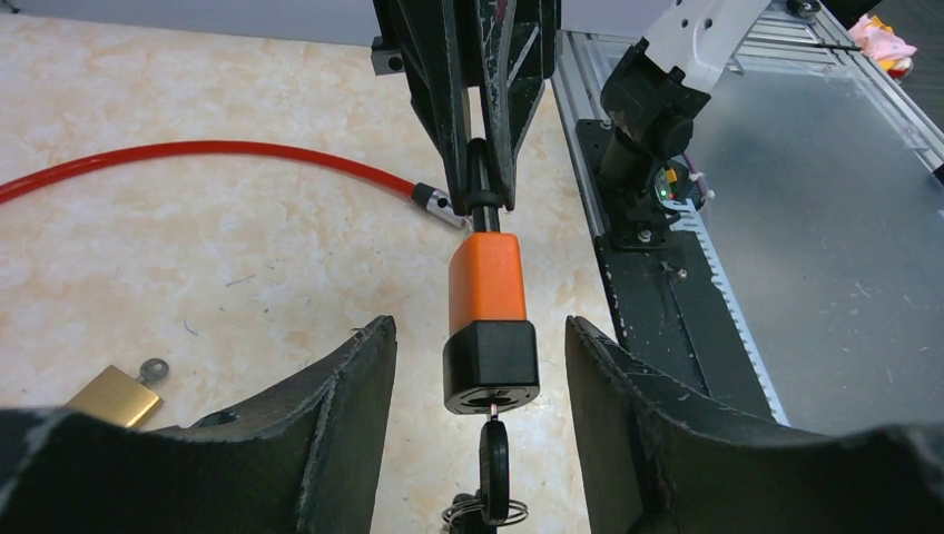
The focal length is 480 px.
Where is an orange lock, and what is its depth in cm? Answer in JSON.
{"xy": [487, 284], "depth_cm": 11.8}
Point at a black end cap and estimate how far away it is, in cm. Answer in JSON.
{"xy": [492, 366], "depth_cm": 10.7}
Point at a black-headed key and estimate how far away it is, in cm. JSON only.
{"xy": [495, 466], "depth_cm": 11.1}
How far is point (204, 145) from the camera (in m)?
0.486
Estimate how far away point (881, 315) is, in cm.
49.2
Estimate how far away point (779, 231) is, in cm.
54.3
